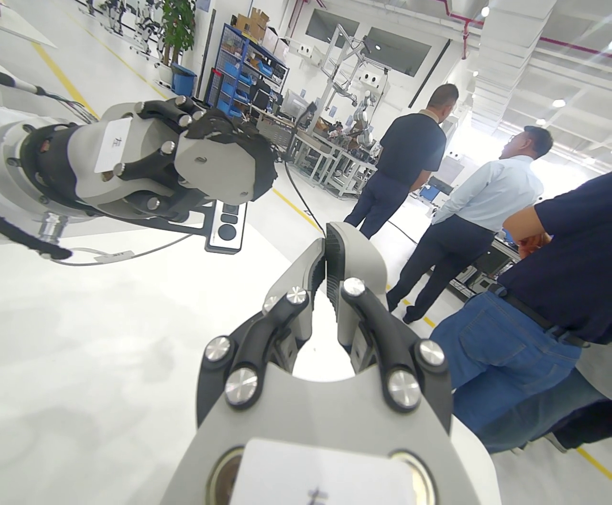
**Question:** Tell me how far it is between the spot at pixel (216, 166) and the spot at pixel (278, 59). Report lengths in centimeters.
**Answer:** ~546.7 centimeters

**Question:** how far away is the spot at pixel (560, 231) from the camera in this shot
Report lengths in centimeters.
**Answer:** The spot at pixel (560, 231) sits about 62.8 centimeters away.

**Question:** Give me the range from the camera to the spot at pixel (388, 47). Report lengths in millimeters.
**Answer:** Roughly 5171 millimeters.

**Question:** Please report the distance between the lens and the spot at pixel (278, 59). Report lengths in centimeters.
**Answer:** About 424.3 centimeters from the camera.

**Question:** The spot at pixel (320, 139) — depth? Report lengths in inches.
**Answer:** The spot at pixel (320, 139) sits about 164.4 inches away.

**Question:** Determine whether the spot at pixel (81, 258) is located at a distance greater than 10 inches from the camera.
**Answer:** Yes

